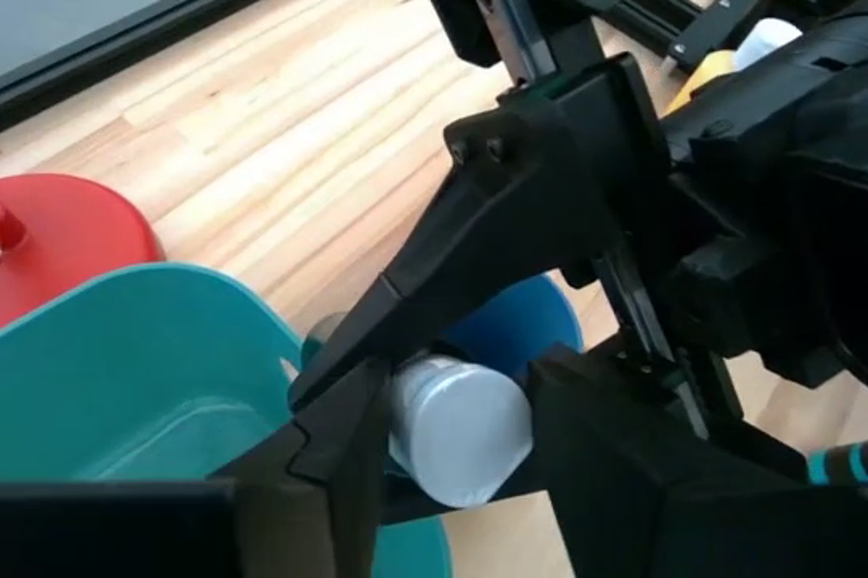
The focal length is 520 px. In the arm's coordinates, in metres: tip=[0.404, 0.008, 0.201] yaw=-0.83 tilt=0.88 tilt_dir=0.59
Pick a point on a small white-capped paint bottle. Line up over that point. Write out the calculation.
Small white-capped paint bottle: pixel (458, 424)
Going straight down, the gripper lands at: (462, 383)
Error right in the image ≈ -0.003 m
Error up in the image ≈ -0.011 m
Image right, in the arm's axes = (cos(yaw), sin(yaw)) = (cos(-0.83), sin(-0.83)) = (0.675, -0.738)
Image up, in the arm's axes = (-sin(yaw), cos(yaw)) = (0.738, 0.675)
Move = error right × image right + error up × image up = -0.003 × (0.675, -0.738) + (-0.011) × (0.738, 0.675) = (-0.010, -0.005) m
New position = tip + move = (0.404, 0.008) + (-0.010, -0.005) = (0.394, 0.003) m
Length of the move = √((-0.010)² + (-0.005)²) = 0.011 m
Lined up before moving (within 0.02 m)? 0.011 < 0.02, so yes
